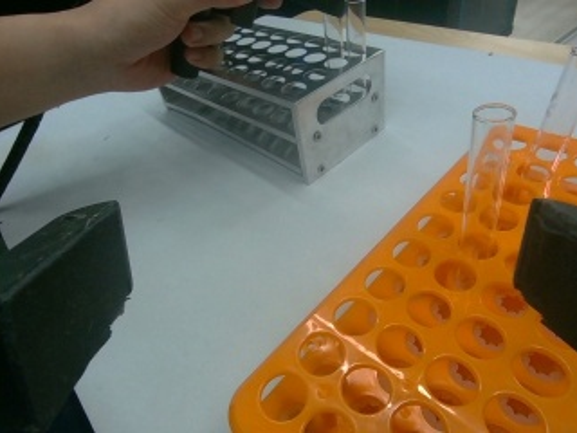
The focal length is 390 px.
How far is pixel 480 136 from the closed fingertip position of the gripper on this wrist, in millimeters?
83

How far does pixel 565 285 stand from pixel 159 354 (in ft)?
0.698

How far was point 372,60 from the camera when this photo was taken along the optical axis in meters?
0.308

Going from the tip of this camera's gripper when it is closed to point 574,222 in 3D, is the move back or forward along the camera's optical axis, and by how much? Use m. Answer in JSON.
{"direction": "back", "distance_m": 0.041}

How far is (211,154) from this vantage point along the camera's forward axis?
1.245 feet

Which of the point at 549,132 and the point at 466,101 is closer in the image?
the point at 549,132

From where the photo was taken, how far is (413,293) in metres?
0.173

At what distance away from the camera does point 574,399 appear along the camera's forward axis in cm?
13.2

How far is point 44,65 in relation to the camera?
287 mm

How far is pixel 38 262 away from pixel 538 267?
0.091 metres

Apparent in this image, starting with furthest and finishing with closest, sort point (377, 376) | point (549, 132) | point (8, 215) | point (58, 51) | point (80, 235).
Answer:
point (8, 215), point (58, 51), point (549, 132), point (377, 376), point (80, 235)

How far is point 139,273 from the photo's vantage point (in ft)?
0.922

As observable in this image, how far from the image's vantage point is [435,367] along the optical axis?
0.493ft

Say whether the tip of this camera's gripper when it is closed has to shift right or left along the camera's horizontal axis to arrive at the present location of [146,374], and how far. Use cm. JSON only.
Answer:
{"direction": "left", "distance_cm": 9.0}

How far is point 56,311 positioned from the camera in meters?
0.064

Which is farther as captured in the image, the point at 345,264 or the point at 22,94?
the point at 22,94

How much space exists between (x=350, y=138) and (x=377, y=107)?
0.127ft

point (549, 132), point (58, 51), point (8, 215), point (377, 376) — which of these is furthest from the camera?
point (8, 215)

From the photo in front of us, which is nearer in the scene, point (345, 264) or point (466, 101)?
point (345, 264)

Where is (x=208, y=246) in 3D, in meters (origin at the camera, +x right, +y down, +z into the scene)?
(-0.058, 0.022, 0.287)

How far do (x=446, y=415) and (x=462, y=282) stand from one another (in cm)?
6.4

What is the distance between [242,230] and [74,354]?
0.743 ft

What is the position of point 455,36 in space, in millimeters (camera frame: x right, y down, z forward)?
(231, -248, 535)

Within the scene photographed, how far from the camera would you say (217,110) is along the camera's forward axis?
386 millimetres

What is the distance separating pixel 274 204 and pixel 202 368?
0.136m

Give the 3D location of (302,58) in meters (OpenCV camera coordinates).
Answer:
(0.011, -0.130, 0.322)

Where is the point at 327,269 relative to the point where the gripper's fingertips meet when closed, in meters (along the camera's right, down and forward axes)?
(0.015, 0.028, 0.140)
